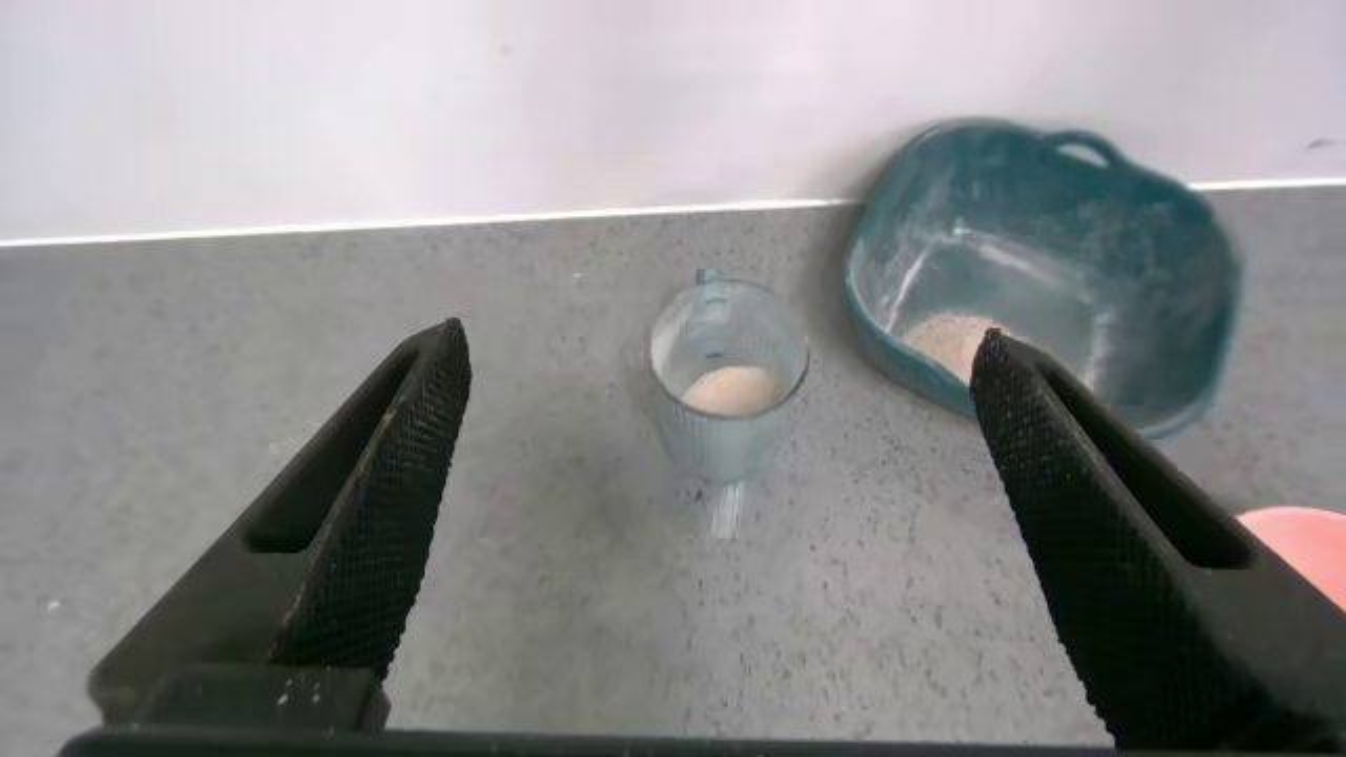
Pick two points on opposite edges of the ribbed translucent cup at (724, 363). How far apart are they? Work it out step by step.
True size ≈ 12.1 cm
Opposite edges: (688, 471), (752, 284)
Apparent size = sqrt((752 - 688)^2 + (471 - 284)^2) = 198 px
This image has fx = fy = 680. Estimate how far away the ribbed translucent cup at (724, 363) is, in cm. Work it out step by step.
Depth = focal length * true size / apparent size = 680 * 12.1 / 198 = 41.6 cm
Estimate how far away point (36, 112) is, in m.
0.459
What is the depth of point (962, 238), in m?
0.499
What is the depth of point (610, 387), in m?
0.466
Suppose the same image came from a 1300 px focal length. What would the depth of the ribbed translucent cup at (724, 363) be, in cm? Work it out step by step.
Depth = focal length * true size / apparent size = 1300 * 12.1 / 198 = 79.4 cm
